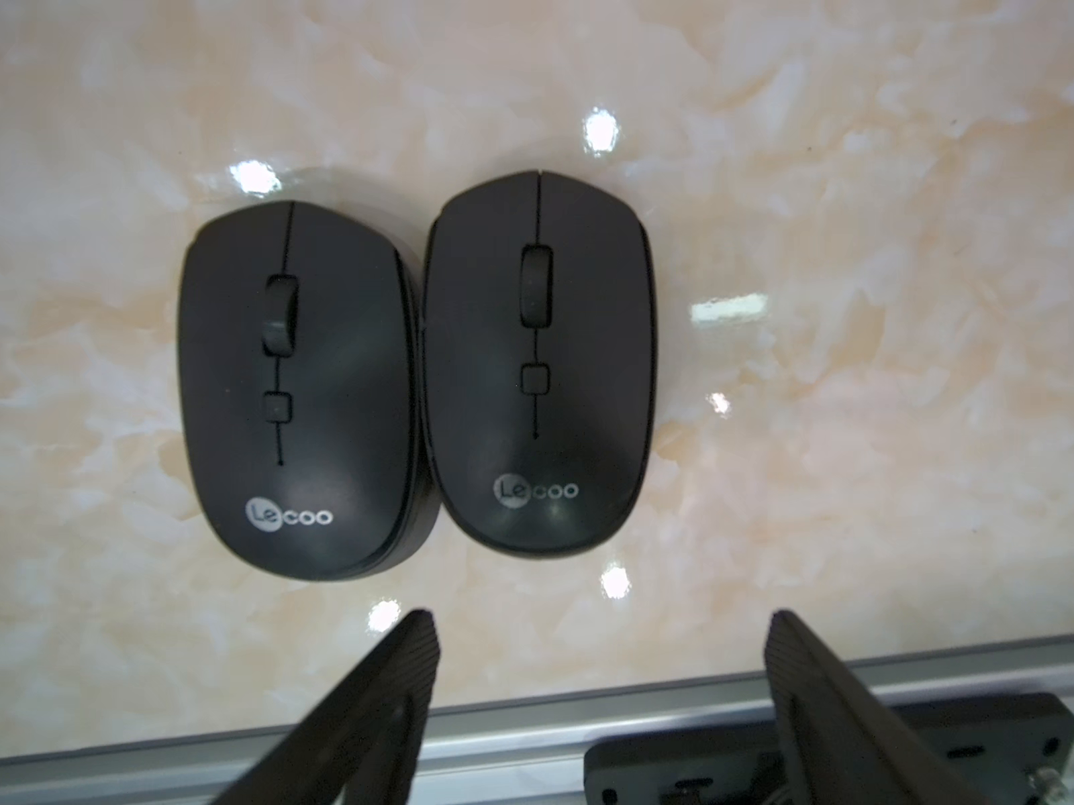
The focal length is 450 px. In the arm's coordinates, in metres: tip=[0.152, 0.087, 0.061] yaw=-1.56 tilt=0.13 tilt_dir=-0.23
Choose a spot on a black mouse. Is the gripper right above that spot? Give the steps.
Black mouse: pixel (538, 337)
Spot straight below the gripper: (602, 555)
Offset right in the picture ≈ -0.014 m
Offset up in the picture ≈ 0.055 m
Picture right, in the arm's axes = (cos(yaw), sin(yaw)) = (cos(-1.56), sin(-1.56)) = (0.011, -1.000)
Picture up, in the arm's axes = (-sin(yaw), cos(yaw)) = (1.000, 0.011)
Move = offset right * picture right + offset up * picture up = -0.014 * (0.011, -1.000) + 0.055 * (1.000, 0.011) = (0.055, 0.015) m
Goal = tip + move = (0.152, 0.087) + (0.055, 0.015) = (0.207, 0.102) m
Length of the move = sqrt(0.055^2 + 0.015^2) = 0.057 m
Lined up (within 0.02 m)? 0.057 >= 0.02, so no
